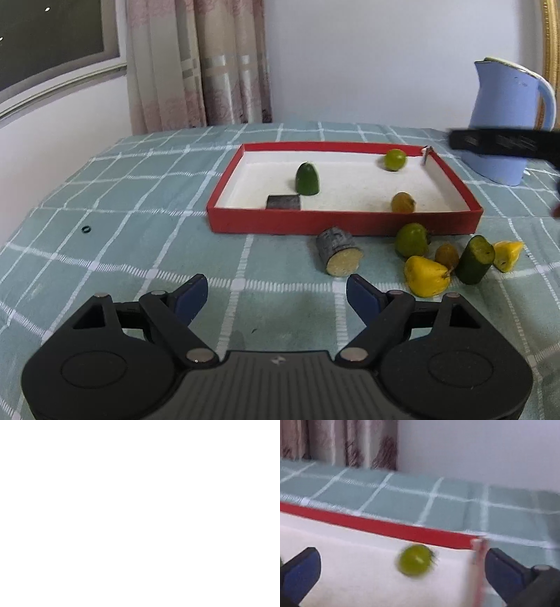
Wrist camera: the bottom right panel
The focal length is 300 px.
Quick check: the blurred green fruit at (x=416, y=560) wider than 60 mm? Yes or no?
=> no
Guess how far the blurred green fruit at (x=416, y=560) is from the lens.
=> 295 mm
